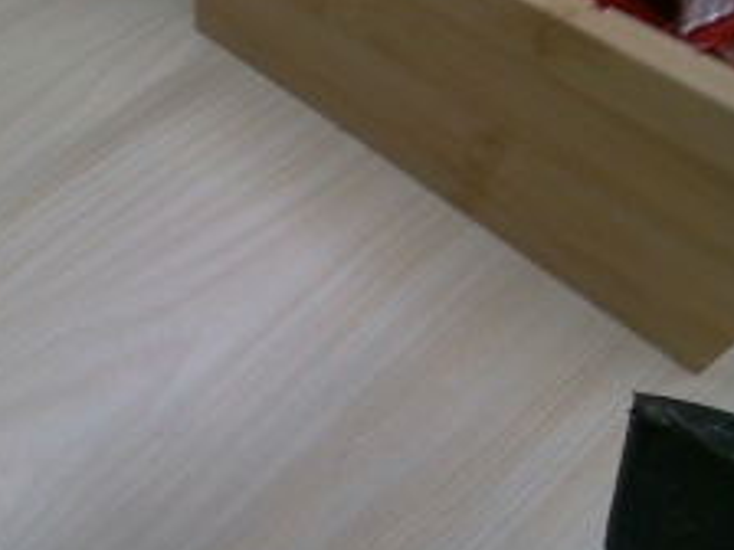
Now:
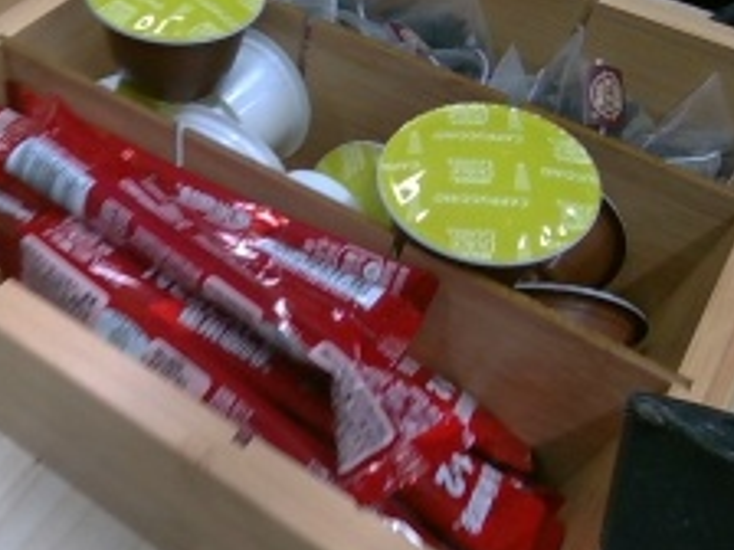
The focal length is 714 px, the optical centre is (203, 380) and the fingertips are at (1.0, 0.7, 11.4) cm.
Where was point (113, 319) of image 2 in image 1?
out of view
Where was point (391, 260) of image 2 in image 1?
out of view
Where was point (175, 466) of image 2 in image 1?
[530, 32]
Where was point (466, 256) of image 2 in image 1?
out of view
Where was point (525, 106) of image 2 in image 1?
out of view
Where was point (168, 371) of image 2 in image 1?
out of view
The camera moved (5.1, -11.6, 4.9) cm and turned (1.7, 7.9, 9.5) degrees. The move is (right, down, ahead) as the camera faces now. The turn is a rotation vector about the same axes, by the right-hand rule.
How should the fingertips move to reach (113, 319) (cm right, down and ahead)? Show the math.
In image 1: out of view, so can't triangulate
Depth ≈ 16.2 cm
Right of the camera = (x - centre x) * depth / focal length = (113 - 203) * 16.2 / 714 = -2.0 cm
Down from the camera = (y - centre y) * depth / focal length = (319 - 380) * 16.2 / 714 = -1.4 cm
From the fingertips = (right, down, depth) - fingertips = (-2.0, -1.4, 16.2) - (1.0, 0.7, 11.4) = (-3.0, -2.1, 4.8) cm
Between the fingers? no
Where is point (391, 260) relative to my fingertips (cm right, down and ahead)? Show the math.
In image 1: out of view, so can't triangulate
Depth ≈ 18.1 cm
Right of the camera = (x - centre x) * depth / focal length = (391 - 203) * 18.1 / 714 = 4.8 cm
Down from the camera = (y - centre y) * depth / focal length = (260 - 380) * 18.1 / 714 = -3.0 cm
From the fingertips = (right, down, depth) - fingertips = (4.8, -3.0, 18.1) - (1.0, 0.7, 11.4) = (3.8, -3.7, 6.7) cm
Between the fingers? no
